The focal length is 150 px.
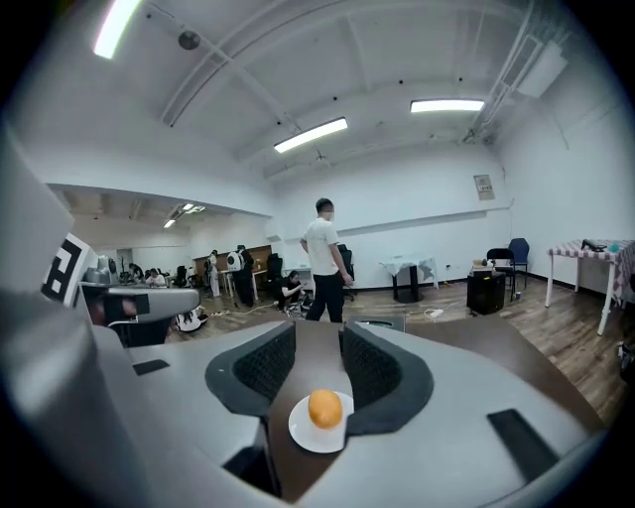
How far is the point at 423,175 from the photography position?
9.196 feet

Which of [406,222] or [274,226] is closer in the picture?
[406,222]

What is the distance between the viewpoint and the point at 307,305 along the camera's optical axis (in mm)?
2918

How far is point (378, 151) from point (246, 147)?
10.215ft

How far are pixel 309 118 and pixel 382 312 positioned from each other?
3.788 m

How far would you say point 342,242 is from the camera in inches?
146.62

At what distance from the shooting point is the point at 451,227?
8.843 feet

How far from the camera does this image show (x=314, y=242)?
1.657 metres

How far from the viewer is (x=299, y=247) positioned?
13.867 ft

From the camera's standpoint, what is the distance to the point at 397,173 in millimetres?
3031

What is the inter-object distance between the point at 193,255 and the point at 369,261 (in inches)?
327.25

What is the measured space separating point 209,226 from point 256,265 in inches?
136.52

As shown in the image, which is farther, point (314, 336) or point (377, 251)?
point (377, 251)

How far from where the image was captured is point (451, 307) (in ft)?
6.260

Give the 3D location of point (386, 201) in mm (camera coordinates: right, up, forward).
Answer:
(1552, 1098, 3211)

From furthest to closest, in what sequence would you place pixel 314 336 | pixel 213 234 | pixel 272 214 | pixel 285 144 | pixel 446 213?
pixel 213 234 > pixel 272 214 > pixel 446 213 > pixel 285 144 > pixel 314 336

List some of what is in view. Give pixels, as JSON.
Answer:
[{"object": "food", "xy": [325, 409]}]

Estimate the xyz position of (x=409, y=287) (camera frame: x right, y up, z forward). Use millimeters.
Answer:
(2057, -858, 3080)
